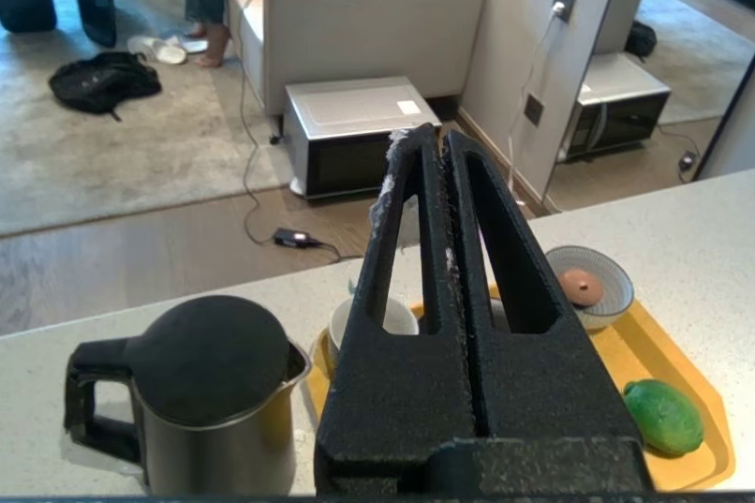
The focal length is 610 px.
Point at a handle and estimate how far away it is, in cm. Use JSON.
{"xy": [96, 363], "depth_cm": 44.4}
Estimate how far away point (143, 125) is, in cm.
242.2
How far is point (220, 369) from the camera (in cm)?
45.2
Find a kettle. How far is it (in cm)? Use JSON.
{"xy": [214, 365], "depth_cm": 45.4}
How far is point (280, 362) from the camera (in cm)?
46.6
